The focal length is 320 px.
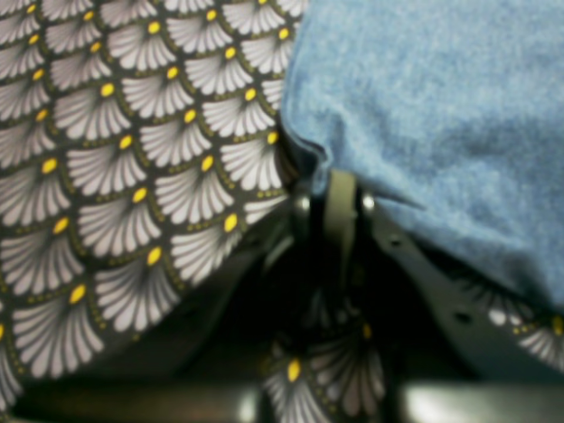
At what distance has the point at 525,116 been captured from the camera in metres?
0.121

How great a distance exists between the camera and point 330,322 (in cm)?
10.5

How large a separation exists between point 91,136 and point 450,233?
150 millimetres

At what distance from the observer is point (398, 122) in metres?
0.128

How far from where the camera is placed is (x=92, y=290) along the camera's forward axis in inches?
4.72

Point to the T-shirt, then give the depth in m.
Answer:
(501, 118), 0.122 m

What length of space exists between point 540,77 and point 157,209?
0.172m

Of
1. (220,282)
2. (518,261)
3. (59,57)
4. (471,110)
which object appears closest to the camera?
(220,282)

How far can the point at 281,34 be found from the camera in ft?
0.520

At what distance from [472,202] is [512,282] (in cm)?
3.2

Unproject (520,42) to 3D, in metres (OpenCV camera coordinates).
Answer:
(0.112, -0.080, 0.137)

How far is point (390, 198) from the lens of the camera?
11.5cm

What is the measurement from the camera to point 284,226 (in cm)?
9.2

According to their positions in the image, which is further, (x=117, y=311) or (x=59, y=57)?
(x=59, y=57)

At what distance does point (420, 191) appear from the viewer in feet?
0.385

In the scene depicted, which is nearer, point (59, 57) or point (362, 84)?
point (362, 84)

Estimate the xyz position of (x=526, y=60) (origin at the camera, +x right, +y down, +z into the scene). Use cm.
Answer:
(11.2, -6.9, 13.2)

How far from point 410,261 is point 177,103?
123mm
